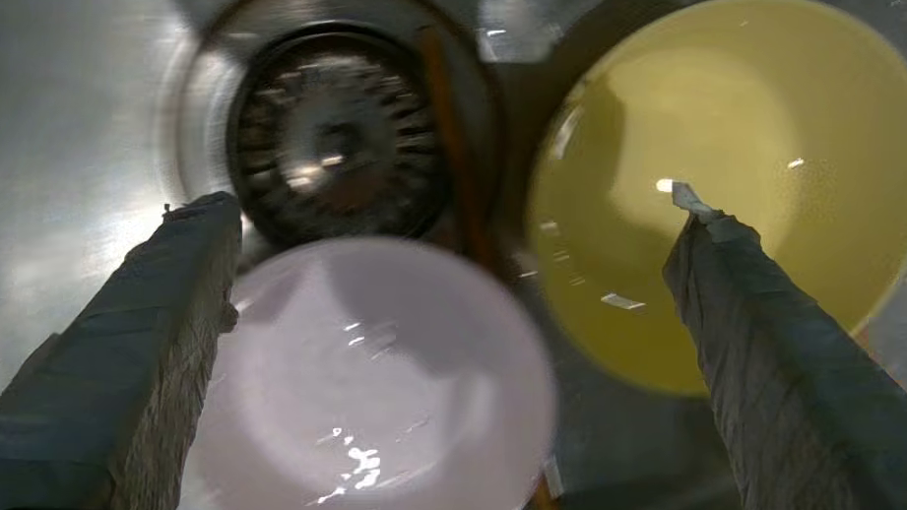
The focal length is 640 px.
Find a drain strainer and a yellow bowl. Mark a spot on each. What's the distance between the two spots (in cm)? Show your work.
Drain strainer: at (332, 147), depth ≈ 22.0 cm
Yellow bowl: at (752, 100), depth ≈ 21.4 cm
Gap across the image ≈ 14.4 cm
Depth gap = 22.0 − 21.4 = 0.6 cm
Straight-line distance = √(gap across the image² + depth gap²) = √(14.4² + 0.6²) = 14.4 cm
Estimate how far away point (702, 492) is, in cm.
25.7
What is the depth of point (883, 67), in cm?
17.8
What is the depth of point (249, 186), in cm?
22.2
